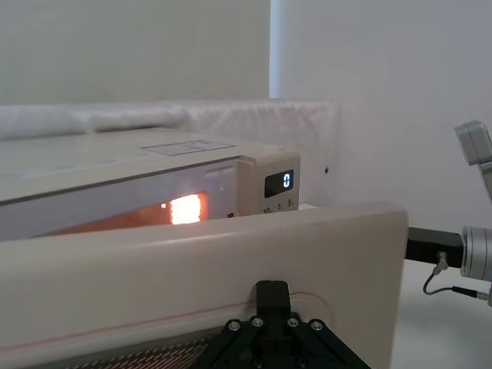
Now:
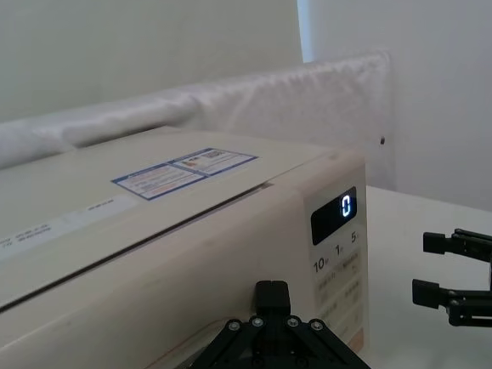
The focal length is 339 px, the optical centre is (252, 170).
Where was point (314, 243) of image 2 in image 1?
[265, 196]
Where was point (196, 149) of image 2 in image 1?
[193, 139]
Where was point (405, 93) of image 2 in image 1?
[347, 134]
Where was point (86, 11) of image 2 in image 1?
[110, 33]
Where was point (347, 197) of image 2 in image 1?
[287, 175]
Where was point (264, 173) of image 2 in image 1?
[240, 152]
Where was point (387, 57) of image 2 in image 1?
[336, 104]
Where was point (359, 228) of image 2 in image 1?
[294, 198]
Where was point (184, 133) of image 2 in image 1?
[179, 132]
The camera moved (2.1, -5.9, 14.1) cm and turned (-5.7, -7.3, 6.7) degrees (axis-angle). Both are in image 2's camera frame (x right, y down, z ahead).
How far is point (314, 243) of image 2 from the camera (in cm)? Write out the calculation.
In image 1: (265, 196)
Lens distortion: small
With the camera's turn undone = (265, 196) rotated by (5.7, 7.3, -6.7) degrees = (310, 158)
Disparity in y = 158 - 243 = -85 px
Pixels from centre = 158 - 170 = -12 px
Depth = (focal length * move down - pixels from centre * move ahead) / disparity = (339 * (-5.9) - (-12) * 14.1) / (-85) = (-2000.1 - (-169.2)) / (-85) = -1830.9 / (-85) = 21.5 cm
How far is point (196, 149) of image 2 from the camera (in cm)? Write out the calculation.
In image 1: (193, 139)
Lens distortion: small
With the camera's turn undone = (193, 139) rotated by (5.7, 7.3, -6.7) degrees = (231, 110)
Disparity in y = 110 - 149 = -39 px
Pixels from centre = 110 - 170 = -60 px
Depth = (focal length * move down - pixels from centre * move ahead) / disparity = (339 * (-5.9) - (-60) * 14.1) / (-39) = (-2000.1 - (-846)) / (-39) = -1154.1 / (-39) = 29.6 cm
